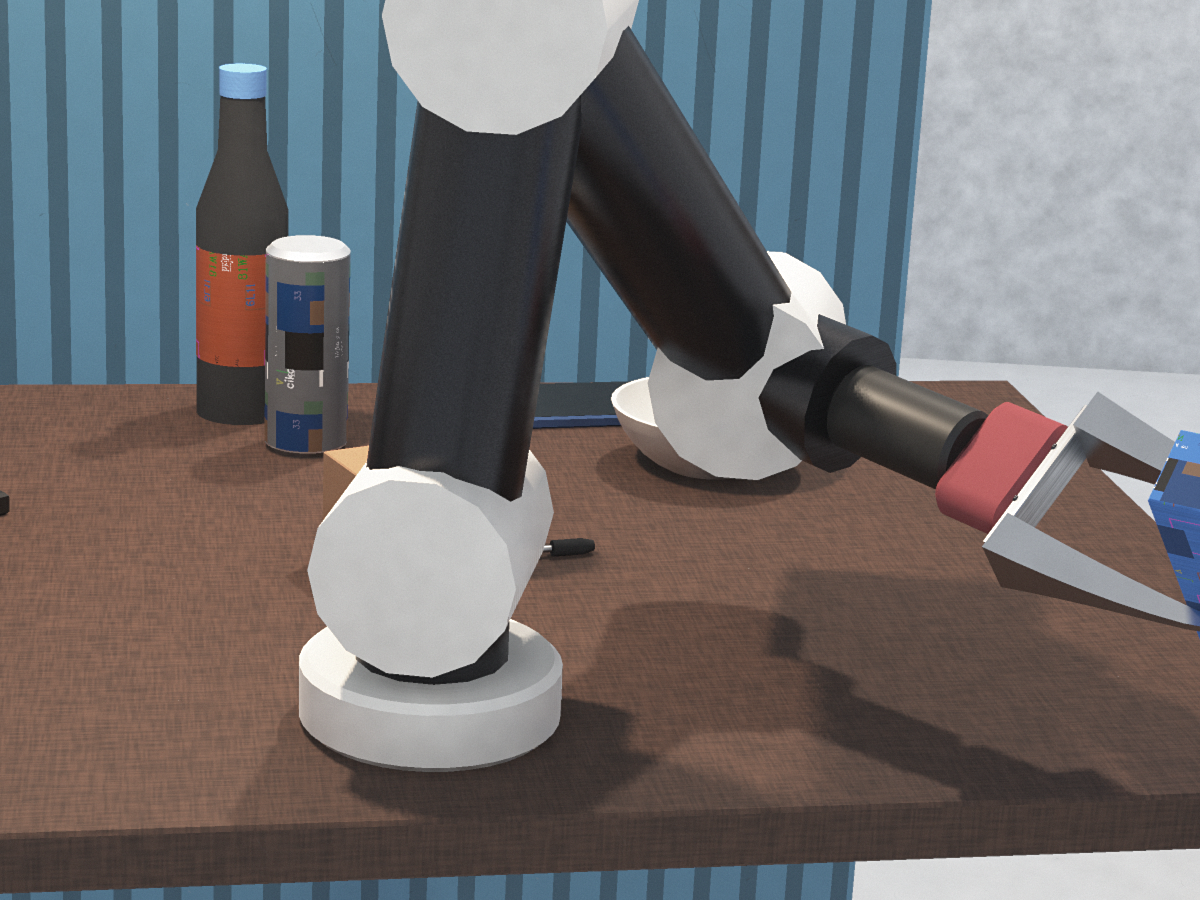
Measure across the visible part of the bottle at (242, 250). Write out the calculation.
Real size ≈ 23.5 cm
Endpoints: (242, 64), (242, 424)
Apparent size = 424 − 64 = 360 px
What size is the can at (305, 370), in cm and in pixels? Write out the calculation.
Real size ≈ 14.0 cm
Endpoints: (304, 456), (308, 235)
Apparent size = √((308 − 304)² + (456 − 235)²) = 221 px
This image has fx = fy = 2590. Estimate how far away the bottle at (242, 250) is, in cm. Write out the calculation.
Depth = focal length × real size ÷ apparent size = 2590 × 23.5 ÷ 360 = 169.1 cm
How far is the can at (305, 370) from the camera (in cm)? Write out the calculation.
Depth = focal length × real size ÷ apparent size = 2590 × 14.0 ÷ 221 = 164.1 cm
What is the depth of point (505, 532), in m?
1.198
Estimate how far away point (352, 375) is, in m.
2.114
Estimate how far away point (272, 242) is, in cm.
162.7
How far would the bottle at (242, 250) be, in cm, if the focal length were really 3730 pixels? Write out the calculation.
Depth = focal length × real size ÷ apparent size = 3730 × 23.5 ÷ 360 = 243.5 cm
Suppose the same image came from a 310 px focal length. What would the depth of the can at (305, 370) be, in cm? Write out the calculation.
Depth = focal length × real size ÷ apparent size = 310 × 14.0 ÷ 221 = 19.6 cm
